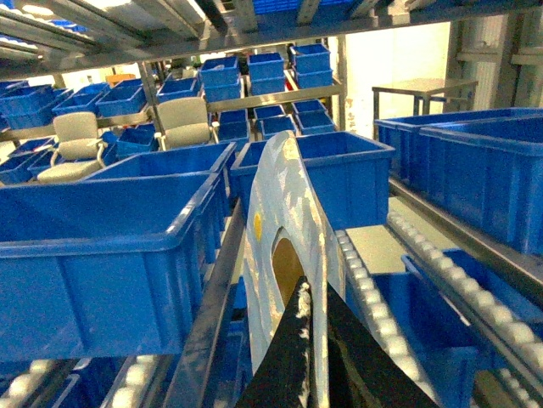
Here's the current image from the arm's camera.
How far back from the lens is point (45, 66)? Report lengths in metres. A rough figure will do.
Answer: Approximately 0.97 m.
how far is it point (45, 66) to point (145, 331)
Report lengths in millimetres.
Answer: Approximately 933 mm.
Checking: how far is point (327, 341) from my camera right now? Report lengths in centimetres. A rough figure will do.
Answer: Approximately 8 cm.
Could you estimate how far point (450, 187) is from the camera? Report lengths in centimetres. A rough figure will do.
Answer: Approximately 71 cm.
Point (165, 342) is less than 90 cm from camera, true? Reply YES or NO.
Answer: YES.
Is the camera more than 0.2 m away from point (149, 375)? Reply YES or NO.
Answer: YES.
